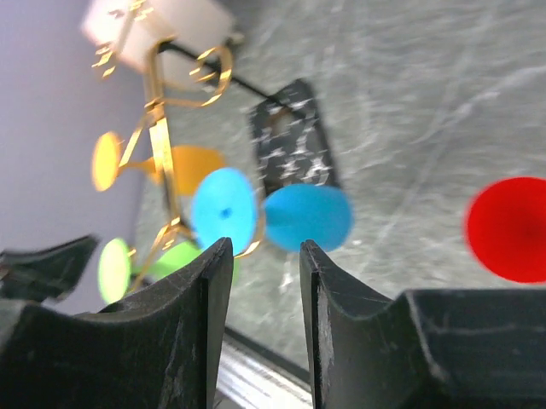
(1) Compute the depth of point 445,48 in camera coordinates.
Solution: Approx. 46.6 cm
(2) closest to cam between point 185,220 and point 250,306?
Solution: Point 185,220
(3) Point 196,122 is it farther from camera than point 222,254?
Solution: Yep
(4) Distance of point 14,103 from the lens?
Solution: Approx. 67.8 cm
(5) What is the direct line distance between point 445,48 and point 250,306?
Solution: Approx. 52.8 cm
